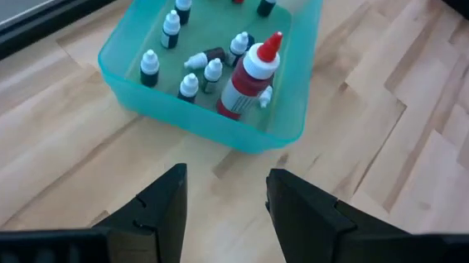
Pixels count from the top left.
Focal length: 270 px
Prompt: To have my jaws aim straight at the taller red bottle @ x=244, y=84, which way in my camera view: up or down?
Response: Up

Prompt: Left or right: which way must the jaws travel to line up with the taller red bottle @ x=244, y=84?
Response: Right

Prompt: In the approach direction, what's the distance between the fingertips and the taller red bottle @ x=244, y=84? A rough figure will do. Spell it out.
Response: Fourteen centimetres

